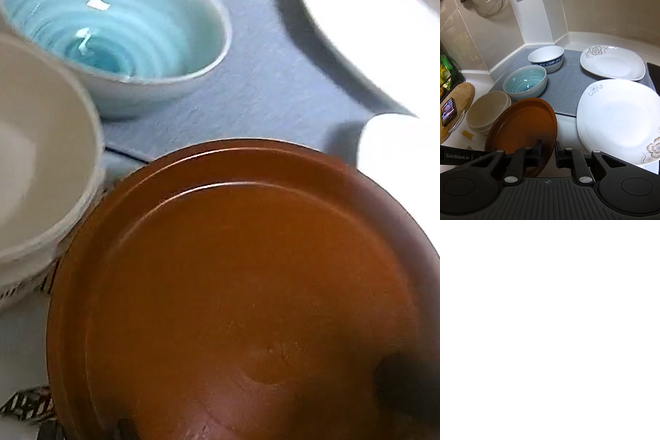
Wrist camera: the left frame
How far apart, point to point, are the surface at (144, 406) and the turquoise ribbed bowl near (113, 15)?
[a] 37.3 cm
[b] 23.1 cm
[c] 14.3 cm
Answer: b
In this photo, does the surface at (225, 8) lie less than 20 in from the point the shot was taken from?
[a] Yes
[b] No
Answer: a
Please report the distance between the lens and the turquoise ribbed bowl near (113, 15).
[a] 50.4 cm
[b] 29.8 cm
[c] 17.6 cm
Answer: b
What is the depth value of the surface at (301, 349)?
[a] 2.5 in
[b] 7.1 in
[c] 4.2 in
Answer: b
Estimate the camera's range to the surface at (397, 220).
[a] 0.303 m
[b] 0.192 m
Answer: b
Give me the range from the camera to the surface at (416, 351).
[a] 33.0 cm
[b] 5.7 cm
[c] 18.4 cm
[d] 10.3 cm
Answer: c
